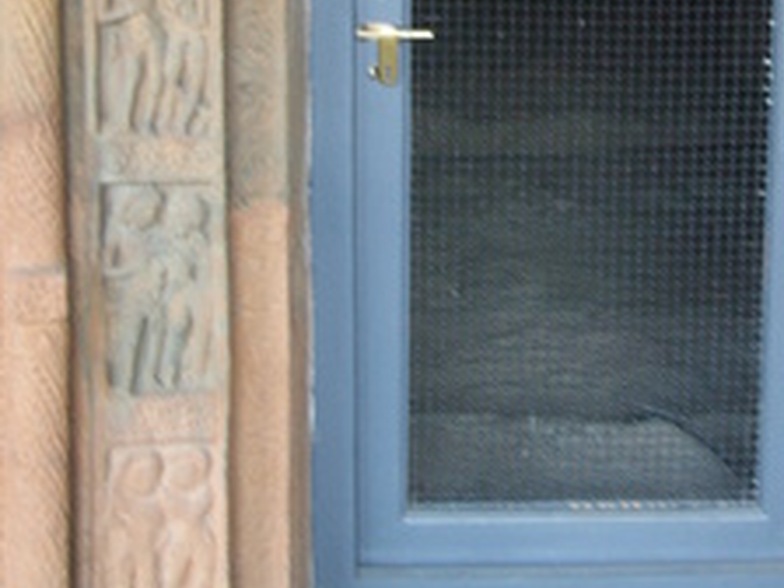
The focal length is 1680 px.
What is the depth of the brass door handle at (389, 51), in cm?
298.8
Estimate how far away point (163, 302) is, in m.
2.429
